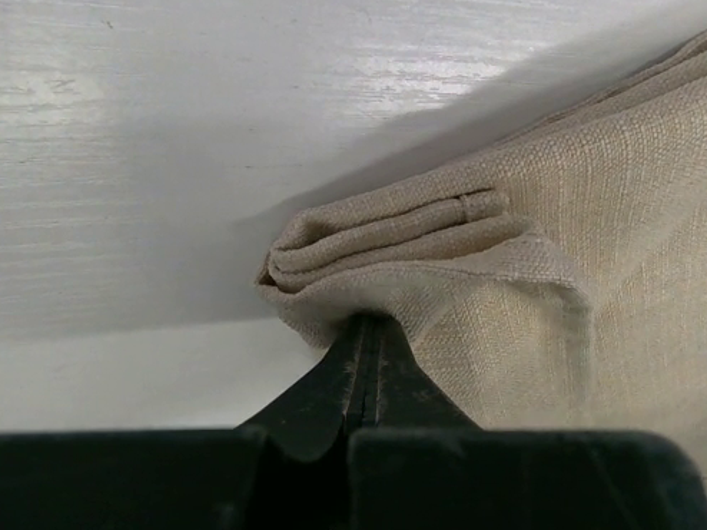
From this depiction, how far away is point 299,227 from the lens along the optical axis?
13.1 cm

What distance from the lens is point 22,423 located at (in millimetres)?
157

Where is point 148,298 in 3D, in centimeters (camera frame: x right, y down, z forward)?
(-4.9, 0.8, 13.9)

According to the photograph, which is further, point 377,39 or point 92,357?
point 92,357

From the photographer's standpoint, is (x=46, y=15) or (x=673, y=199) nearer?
(x=46, y=15)

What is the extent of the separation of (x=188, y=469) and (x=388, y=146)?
0.336 ft

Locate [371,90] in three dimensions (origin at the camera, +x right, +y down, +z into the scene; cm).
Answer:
(0.4, -3.7, 11.8)

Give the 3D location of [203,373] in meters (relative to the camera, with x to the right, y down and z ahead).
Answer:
(-0.041, 0.030, 0.159)

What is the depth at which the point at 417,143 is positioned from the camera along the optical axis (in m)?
0.127

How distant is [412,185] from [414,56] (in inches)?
1.16

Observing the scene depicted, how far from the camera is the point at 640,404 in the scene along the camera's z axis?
8.66 inches

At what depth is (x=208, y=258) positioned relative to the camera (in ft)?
0.445

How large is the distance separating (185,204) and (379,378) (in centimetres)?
6.0

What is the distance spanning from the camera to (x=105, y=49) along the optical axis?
0.104 meters

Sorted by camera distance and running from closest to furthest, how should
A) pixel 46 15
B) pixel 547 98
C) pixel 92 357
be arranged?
pixel 46 15
pixel 547 98
pixel 92 357

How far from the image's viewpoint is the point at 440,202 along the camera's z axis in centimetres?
13.6

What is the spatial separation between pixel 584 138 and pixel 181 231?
98 mm

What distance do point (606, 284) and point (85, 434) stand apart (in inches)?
6.57

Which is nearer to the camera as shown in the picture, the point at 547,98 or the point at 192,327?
the point at 547,98

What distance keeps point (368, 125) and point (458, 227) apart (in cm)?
3.6

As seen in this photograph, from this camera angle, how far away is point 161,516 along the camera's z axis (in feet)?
0.104

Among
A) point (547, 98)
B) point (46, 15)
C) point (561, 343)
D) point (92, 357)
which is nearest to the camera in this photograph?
point (46, 15)

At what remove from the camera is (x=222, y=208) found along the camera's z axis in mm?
128
